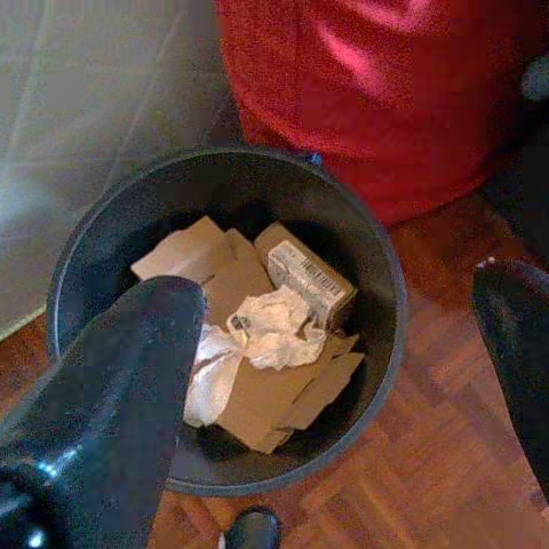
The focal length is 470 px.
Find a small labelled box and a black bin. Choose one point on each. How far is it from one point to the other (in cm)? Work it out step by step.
Small labelled box: at (308, 278), depth ≈ 51.5 cm
Black bin: at (227, 319), depth ≈ 51.2 cm
Difference across the image ≈ 10.0 cm
Depth difference = 51.5 − 51.2 = 0.3 cm
Distance = √(difference across the image² + depth difference²) = √(10.0² + 0.3²) = 10.0 cm
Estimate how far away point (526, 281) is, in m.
0.085
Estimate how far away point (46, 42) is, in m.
0.329
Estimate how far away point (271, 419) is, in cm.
47.0
